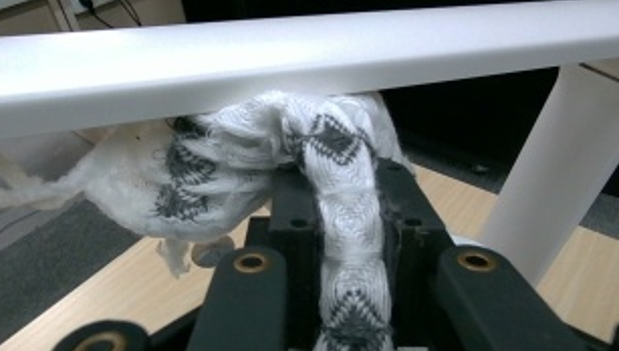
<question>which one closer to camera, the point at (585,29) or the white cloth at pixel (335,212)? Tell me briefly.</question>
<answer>The nearer one is the white cloth at pixel (335,212).</answer>
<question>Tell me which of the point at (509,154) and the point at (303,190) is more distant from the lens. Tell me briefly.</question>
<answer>The point at (509,154).</answer>
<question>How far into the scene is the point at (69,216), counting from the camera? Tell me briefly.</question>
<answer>It's roughly 153.9 centimeters from the lens.</answer>
